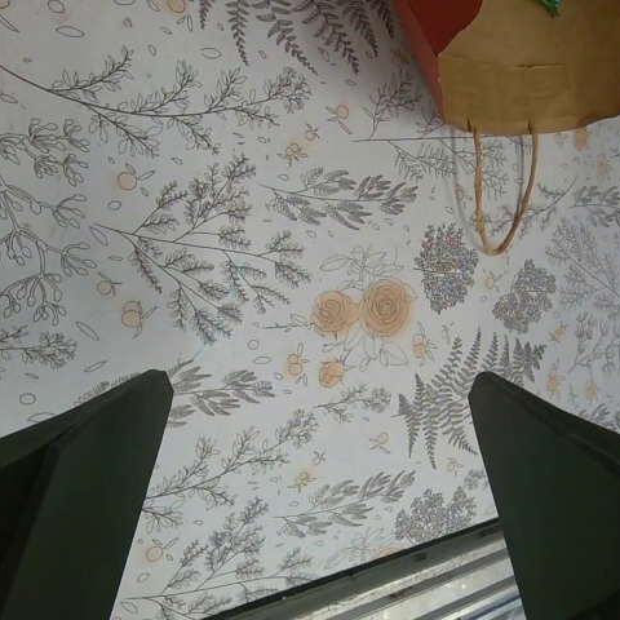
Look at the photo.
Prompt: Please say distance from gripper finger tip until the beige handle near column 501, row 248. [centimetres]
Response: 28.1 centimetres

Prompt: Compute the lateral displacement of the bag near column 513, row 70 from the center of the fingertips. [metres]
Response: right by 0.138 metres

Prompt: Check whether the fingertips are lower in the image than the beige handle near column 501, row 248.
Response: yes

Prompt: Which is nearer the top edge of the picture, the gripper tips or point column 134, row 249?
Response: point column 134, row 249

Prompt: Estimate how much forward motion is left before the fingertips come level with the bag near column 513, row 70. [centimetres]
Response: 29.1 centimetres

